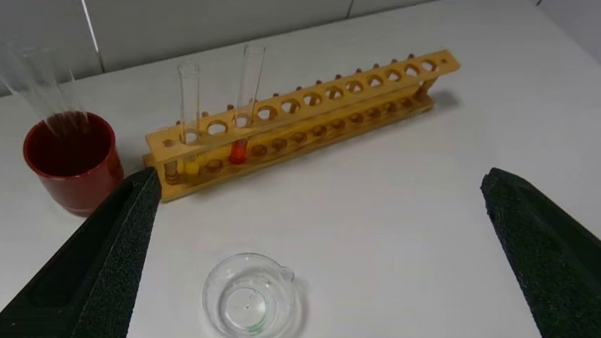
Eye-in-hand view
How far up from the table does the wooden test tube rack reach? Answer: 8.9 cm
